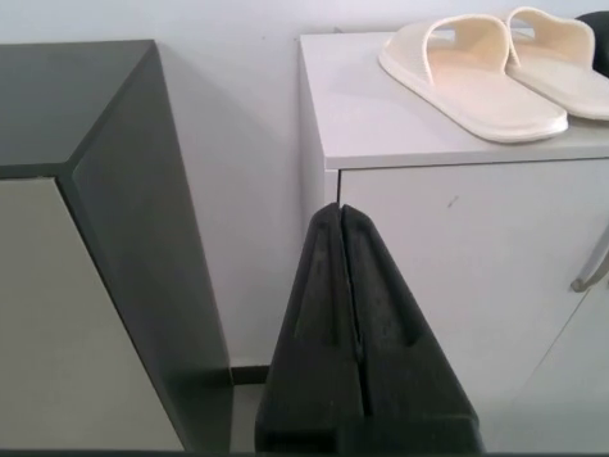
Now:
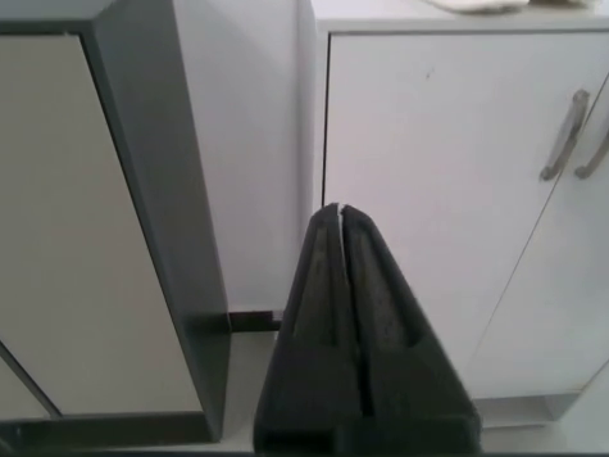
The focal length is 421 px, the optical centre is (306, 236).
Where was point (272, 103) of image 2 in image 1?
[275, 172]
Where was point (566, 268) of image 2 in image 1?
[594, 362]
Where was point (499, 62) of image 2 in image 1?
[530, 188]
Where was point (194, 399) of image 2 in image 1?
out of view
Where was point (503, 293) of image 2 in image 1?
[525, 384]
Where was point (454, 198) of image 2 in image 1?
[475, 308]
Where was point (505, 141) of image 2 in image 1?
[534, 258]
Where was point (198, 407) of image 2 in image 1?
out of view
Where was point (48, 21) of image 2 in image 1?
[21, 166]
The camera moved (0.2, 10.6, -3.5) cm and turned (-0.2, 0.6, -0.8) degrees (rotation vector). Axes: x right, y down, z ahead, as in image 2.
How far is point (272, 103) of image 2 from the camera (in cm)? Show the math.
Match in image 1: (275, 172)
Lens distortion: small
Without the rotation = (275, 172) rotated by (0.2, -0.6, 0.8) degrees = (271, 170)
Parallax in y = 170 - 103 = 67 px
Pixels from centre = 170 - 236 = -66 px
Depth = (focal length * move down - pixels from centre * move ahead) / parallax = (421 * 10.6 - (-66) * (-3.5)) / 67 = (4462.6 - 231) / 67 = 4231.6 / 67 = 63.2 cm
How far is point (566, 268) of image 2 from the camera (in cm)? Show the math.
Match in image 1: (594, 362)
Lens distortion: small
Without the rotation = (594, 362) rotated by (0.2, -0.6, 0.8) degrees = (586, 363)
Parallax in y = 363 - 268 = 95 px
Pixels from centre = 363 - 236 = 127 px
Depth = (focal length * move down - pixels from centre * move ahead) / parallax = (421 * 10.6 - 127 * (-3.5)) / 95 = (4462.6 - (-444.5)) / 95 = 4907.1 / 95 = 51.7 cm
